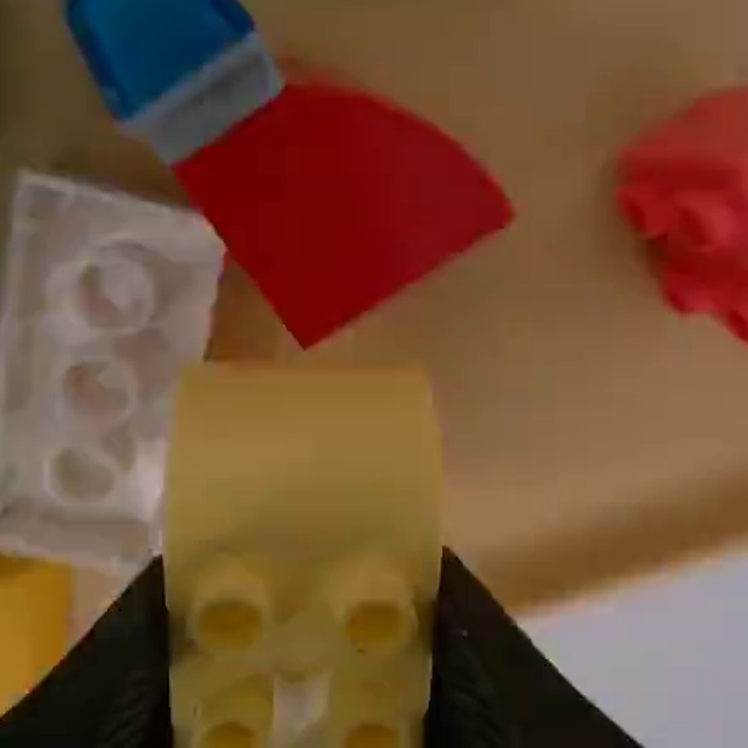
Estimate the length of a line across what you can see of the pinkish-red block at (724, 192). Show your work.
True size ≈ 3.4 cm
Endpoints: (724, 93), (724, 323)
Apparent size = 323 - 93 = 230 px
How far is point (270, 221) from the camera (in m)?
0.074
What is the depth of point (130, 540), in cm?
11.0
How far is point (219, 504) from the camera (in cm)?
7.4
